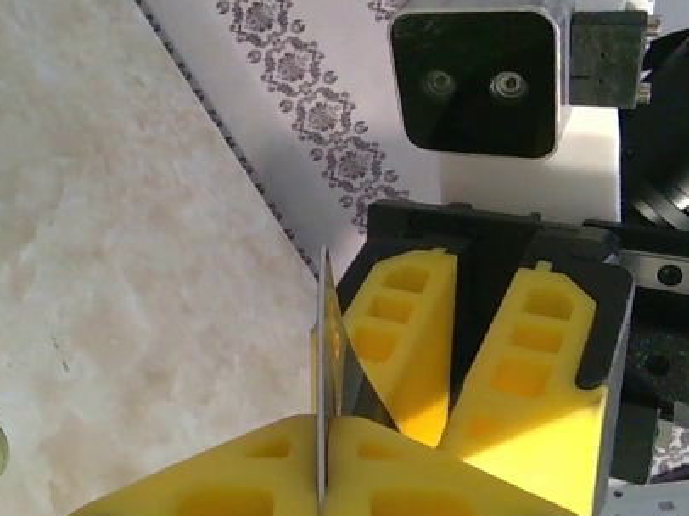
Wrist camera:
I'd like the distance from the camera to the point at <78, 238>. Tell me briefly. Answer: The camera is 15.7 inches from the point at <78, 238>.
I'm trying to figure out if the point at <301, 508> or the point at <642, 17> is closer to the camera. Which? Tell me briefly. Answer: The point at <301, 508> sits closer.
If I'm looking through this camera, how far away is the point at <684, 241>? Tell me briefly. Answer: Roughly 7.0 inches from the viewpoint.
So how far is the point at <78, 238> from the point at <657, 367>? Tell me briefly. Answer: Just about 12.9 inches.
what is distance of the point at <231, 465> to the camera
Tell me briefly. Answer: 3.0 inches or so.
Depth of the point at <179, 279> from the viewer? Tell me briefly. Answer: Close to 18.4 inches.
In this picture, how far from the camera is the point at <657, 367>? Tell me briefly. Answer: Looks like 7.2 inches.
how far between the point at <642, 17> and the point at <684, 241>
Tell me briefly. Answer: I'd say 2.4 inches.
